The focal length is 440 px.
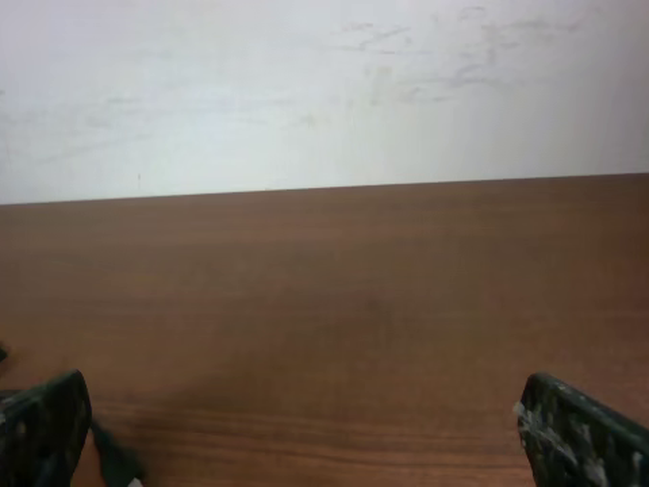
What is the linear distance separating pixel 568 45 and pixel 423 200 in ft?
0.789

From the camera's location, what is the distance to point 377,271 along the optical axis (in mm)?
442

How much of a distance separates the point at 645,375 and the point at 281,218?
392 millimetres

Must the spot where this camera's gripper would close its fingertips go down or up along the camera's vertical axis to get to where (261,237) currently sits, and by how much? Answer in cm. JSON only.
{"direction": "up", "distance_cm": 4.2}

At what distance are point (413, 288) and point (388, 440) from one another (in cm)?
16.3

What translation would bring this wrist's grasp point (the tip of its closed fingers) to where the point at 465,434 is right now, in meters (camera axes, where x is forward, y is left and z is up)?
(0.183, -0.092, -0.085)

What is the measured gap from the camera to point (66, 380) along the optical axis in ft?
0.282

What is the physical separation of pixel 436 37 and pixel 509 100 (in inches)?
4.78

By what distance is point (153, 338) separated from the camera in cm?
38.0

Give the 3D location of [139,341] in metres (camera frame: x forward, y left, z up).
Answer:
(0.378, 0.162, -0.086)

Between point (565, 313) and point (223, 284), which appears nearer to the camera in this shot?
point (565, 313)

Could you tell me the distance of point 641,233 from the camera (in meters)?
0.462

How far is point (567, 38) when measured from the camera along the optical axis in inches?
20.26

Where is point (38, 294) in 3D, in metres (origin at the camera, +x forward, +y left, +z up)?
(0.456, 0.308, -0.055)

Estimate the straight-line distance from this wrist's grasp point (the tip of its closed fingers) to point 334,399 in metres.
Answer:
0.227

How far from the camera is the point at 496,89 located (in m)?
0.548

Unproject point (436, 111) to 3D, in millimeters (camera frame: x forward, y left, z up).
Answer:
(568, -142, 169)

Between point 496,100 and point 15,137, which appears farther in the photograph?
point 15,137

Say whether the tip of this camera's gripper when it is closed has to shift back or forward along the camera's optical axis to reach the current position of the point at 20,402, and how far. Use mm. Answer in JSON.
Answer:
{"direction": "back", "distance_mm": 20}

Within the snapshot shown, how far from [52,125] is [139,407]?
49.8 cm

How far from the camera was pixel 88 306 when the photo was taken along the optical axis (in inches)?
16.90

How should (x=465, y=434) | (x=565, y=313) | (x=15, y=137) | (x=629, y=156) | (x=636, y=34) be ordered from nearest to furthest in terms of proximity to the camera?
(x=465, y=434), (x=565, y=313), (x=636, y=34), (x=629, y=156), (x=15, y=137)

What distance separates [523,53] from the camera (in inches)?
20.72

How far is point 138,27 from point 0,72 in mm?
223

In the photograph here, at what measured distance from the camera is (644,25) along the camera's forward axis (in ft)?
1.647

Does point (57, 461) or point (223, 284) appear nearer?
point (57, 461)

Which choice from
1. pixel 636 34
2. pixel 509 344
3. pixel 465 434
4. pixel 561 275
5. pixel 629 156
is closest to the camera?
pixel 465 434
